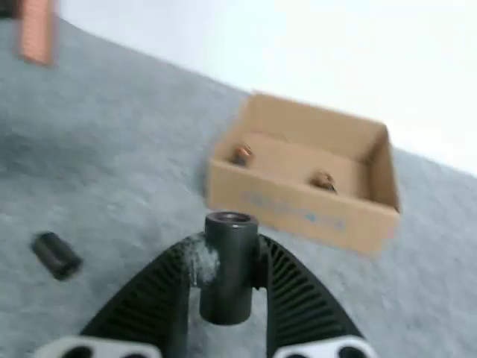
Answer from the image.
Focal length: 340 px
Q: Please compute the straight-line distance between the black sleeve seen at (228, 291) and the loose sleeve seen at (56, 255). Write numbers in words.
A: fifteen centimetres
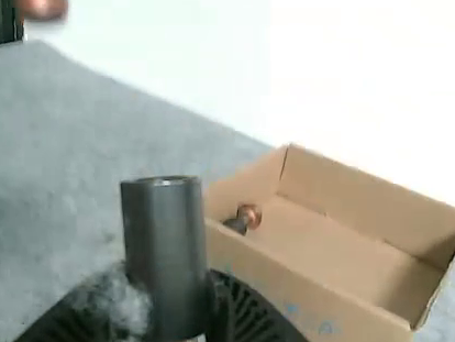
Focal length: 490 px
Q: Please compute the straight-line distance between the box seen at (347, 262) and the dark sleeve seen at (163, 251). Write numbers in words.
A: twenty-eight centimetres
